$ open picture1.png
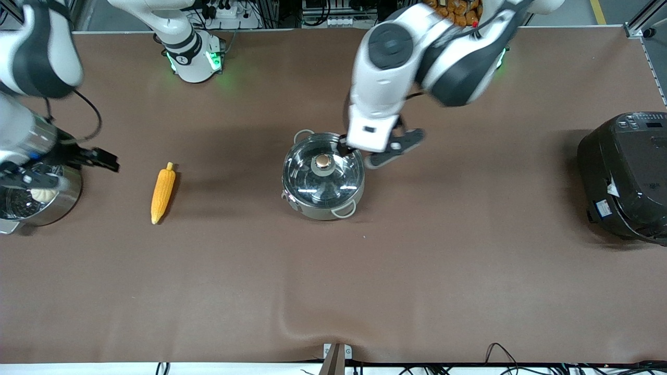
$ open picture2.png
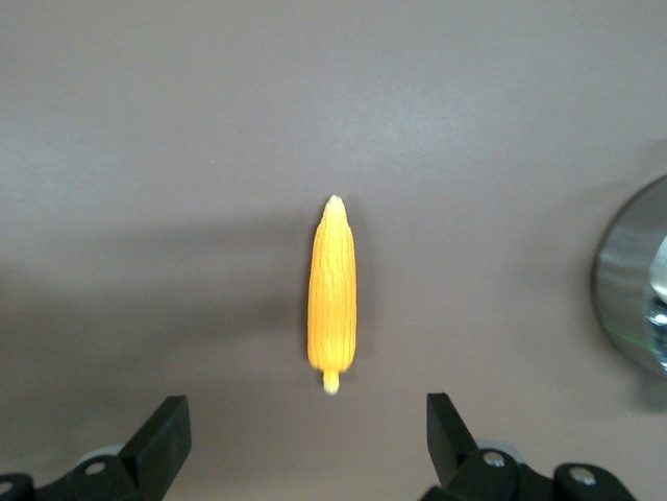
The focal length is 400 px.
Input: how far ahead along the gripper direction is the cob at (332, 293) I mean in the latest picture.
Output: 9 inches
